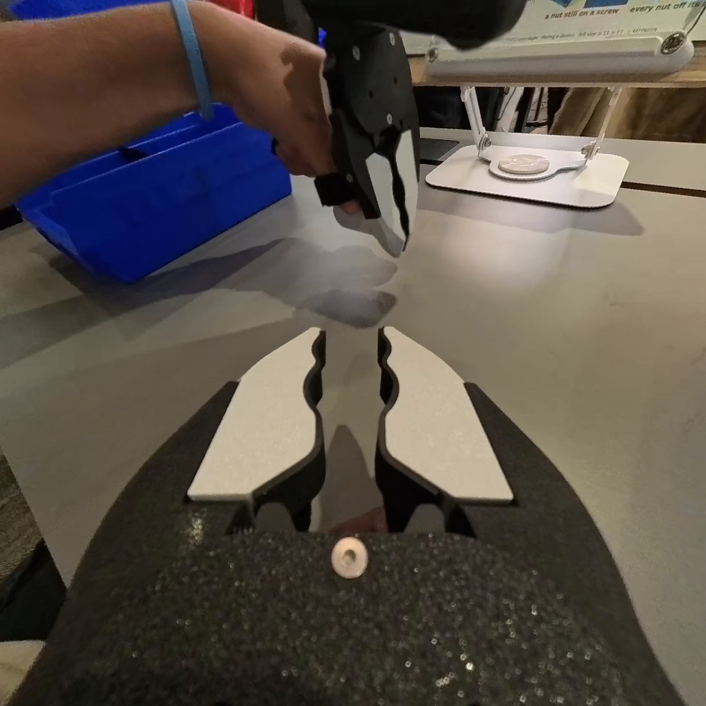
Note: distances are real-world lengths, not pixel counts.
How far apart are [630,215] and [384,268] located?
0.27 meters

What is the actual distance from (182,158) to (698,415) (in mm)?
473

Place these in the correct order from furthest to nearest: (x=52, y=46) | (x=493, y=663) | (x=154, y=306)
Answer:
(x=154, y=306)
(x=52, y=46)
(x=493, y=663)

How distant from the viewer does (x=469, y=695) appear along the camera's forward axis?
3.7 centimetres

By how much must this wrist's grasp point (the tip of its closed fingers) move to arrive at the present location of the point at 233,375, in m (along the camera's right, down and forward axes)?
(-0.093, 0.027, 0.089)

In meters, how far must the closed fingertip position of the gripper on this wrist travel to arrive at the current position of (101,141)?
0.26

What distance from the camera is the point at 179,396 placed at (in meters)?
0.22

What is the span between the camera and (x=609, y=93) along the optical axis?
1.05m

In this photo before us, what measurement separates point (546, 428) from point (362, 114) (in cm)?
22.5

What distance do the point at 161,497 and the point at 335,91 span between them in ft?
0.75

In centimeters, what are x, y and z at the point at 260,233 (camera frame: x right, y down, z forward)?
(-11.9, -15.3, 38.0)

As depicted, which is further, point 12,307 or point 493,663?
point 12,307

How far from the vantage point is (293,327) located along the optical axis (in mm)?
260

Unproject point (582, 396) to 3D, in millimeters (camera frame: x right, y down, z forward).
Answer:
(146, 28, 188)

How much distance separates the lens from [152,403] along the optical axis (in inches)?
8.76

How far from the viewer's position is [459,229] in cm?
33.3

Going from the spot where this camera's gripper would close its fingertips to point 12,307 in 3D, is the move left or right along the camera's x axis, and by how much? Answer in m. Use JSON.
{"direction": "left", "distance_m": 0.381}

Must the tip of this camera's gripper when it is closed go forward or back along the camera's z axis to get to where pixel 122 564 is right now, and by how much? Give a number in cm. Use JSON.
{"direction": "back", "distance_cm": 9.2}

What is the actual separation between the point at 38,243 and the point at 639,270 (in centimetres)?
73.8

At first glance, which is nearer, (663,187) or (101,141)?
(101,141)

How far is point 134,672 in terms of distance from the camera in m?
0.04

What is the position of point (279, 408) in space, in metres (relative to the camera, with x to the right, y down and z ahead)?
(-0.021, 0.016, 0.083)

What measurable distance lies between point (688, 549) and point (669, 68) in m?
0.33

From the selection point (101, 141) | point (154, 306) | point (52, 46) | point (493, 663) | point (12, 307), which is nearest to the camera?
point (493, 663)

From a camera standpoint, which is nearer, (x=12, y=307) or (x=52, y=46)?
(x=52, y=46)

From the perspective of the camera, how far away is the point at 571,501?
62 millimetres

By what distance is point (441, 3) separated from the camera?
136mm
